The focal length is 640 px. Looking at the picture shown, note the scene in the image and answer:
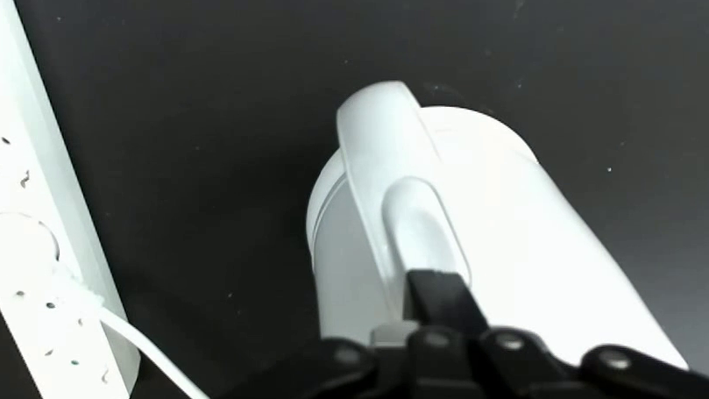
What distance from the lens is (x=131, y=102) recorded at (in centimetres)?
32.3

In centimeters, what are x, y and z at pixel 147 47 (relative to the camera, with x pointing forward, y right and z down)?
(31.2, -10.0, -7.3)

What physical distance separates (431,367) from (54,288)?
26.2 centimetres

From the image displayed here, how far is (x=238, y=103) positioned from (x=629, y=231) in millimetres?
237

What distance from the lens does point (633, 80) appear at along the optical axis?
0.344m

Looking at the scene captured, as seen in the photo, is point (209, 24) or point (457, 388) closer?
point (457, 388)

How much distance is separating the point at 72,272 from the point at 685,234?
34.7 centimetres

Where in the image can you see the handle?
(378,146)

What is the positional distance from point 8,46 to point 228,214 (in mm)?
134

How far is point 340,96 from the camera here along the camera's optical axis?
0.332m

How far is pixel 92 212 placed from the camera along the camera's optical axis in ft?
1.144

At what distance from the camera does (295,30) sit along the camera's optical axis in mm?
315

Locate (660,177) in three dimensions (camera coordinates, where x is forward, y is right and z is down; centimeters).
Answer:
(37.2, 17.1, -1.2)

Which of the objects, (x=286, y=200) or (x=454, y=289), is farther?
(x=286, y=200)

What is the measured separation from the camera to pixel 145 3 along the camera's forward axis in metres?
0.303

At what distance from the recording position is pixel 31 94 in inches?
11.99

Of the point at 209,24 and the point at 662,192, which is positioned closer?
the point at 209,24

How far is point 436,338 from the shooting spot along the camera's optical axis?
12.7cm
